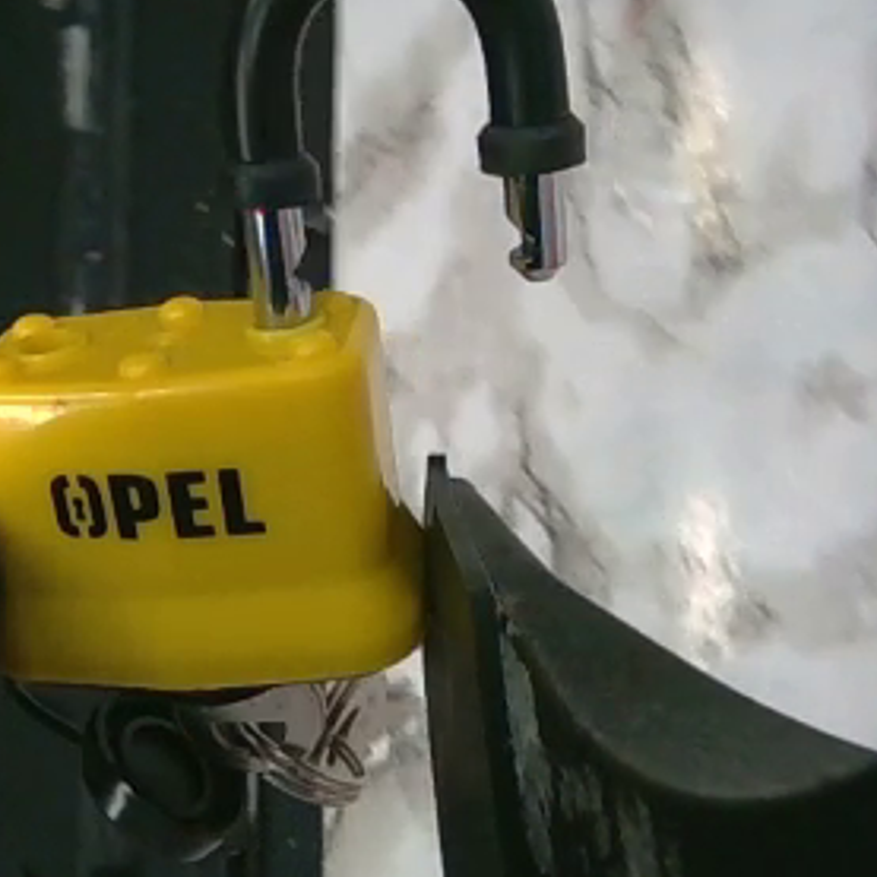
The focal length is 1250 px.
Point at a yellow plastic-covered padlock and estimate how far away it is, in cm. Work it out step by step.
Position in the image: (178, 466)
Opposite edges: (163, 306), (212, 689)
Apparent size = sqrt((212 - 163)**2 + (689 - 306)**2) = 386 px
True size ~ 4.0 cm
Depth = focal length * true size / apparent size = 1250 * 4.0 / 386 = 13.0 cm
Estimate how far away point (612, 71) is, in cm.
32.2
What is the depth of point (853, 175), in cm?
29.0
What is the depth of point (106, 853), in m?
0.43
